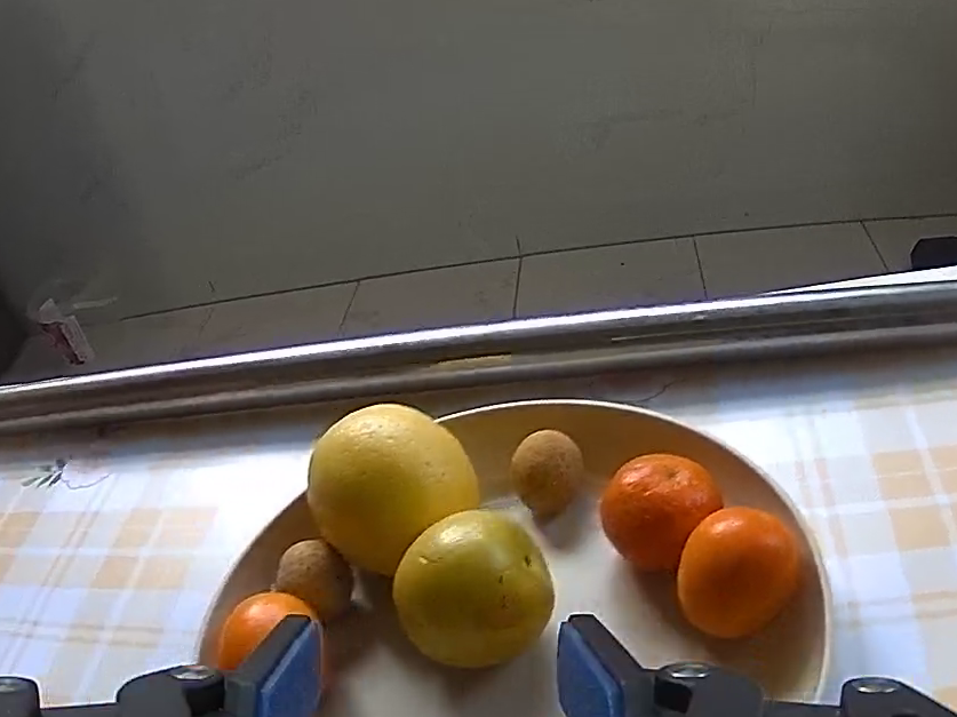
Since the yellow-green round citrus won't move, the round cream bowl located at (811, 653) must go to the left in the image to meet it.
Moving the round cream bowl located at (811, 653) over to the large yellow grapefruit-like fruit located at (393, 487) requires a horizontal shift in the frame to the left.
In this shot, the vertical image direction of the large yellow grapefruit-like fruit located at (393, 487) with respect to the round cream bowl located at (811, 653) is up.
